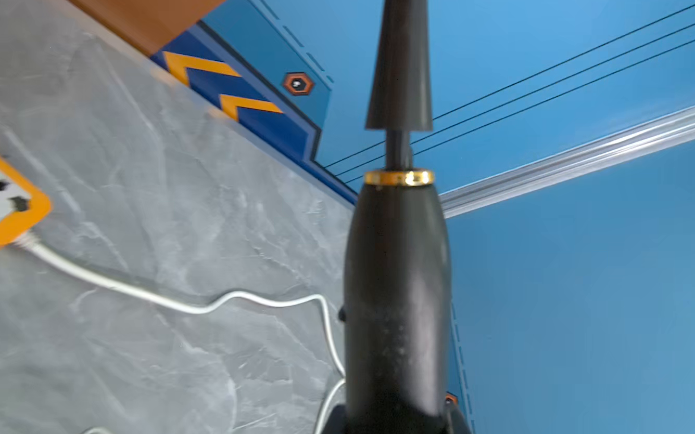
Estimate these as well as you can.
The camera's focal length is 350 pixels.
[request] Check which of pixel <575, 390> and pixel <229, 229> is farther from the camera. Answer in a sentence.
[reply] As for pixel <575, 390> and pixel <229, 229>, the farther away is pixel <575, 390>.
[request] How far from pixel <243, 258> is pixel <584, 287>? Answer in a sentence.
[reply] The actual distance between pixel <584, 287> and pixel <243, 258> is close to 62.2 cm.
[request] How much distance separates the camera from pixel <512, 93>? Answer in a sentence.
[reply] From where the picture was taken, pixel <512, 93> is about 55.7 cm away.
[request] Less than 14 cm between the lens and pixel <9, 155>?
[reply] No.
[request] Quick one: depth of pixel <243, 258>? Answer in a sentence.
[reply] Relative to the camera, pixel <243, 258> sits at a depth of 49.9 cm.
[request] How far back from the lens is pixel <584, 287>? Answer in a sentence.
[reply] Looking through the camera, pixel <584, 287> is about 62.6 cm away.
[request] I'd like to know the distance between pixel <229, 229> and pixel <534, 382>. Answer in a sentence.
[reply] As the crow flies, pixel <229, 229> to pixel <534, 382> is 60.5 cm.
[request] Camera distance of pixel <534, 382>? Answer in a sentence.
[reply] From where the picture was taken, pixel <534, 382> is about 62.6 cm away.
